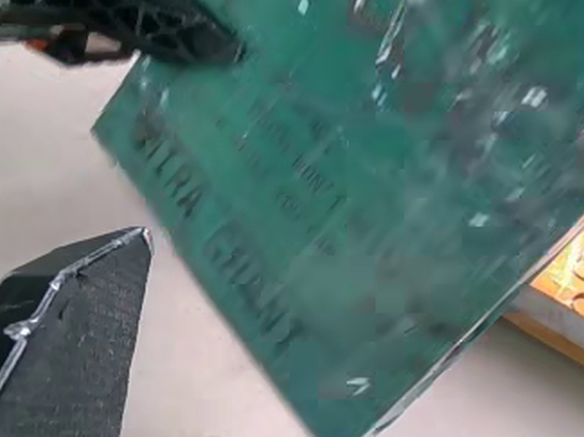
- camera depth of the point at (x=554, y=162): 16.9 cm.
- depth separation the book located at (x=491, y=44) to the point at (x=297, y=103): 5.3 cm.
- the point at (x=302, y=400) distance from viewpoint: 22.7 cm.
